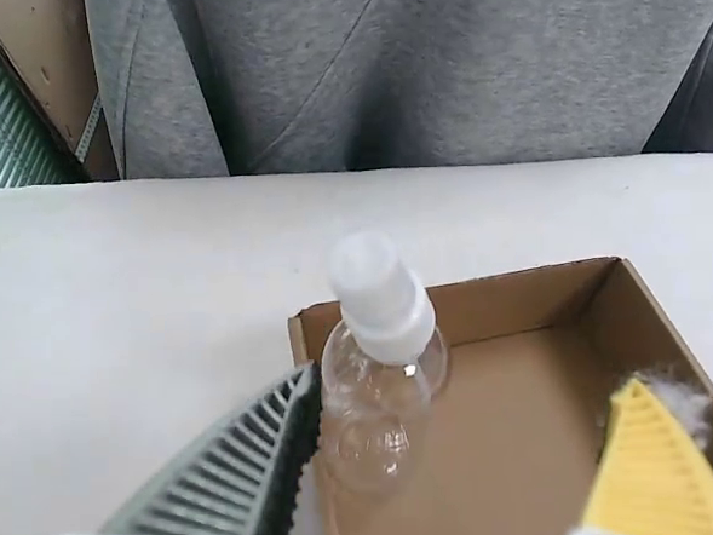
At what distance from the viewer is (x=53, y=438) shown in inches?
9.58

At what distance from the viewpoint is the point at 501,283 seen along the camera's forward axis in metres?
0.23

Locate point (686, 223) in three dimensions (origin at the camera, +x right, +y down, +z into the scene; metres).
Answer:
(0.185, -0.025, 0.304)

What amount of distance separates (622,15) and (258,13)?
0.19 m

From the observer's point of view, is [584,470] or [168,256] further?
[168,256]

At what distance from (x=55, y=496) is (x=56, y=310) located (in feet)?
0.33

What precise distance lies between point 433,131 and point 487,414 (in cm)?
17.9

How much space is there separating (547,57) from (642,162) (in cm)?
9.0

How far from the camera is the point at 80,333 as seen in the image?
28.0 cm

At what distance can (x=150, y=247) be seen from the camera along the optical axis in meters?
0.31

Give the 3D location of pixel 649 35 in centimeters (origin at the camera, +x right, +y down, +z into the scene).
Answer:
(16.2, -12.8, 30.1)

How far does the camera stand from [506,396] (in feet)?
0.83

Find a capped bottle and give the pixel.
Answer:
[379, 396]

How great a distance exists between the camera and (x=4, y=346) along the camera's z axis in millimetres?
277

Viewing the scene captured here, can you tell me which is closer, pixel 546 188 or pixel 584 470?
pixel 584 470

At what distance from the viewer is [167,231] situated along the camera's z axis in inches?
12.54

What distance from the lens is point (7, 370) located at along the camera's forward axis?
268mm
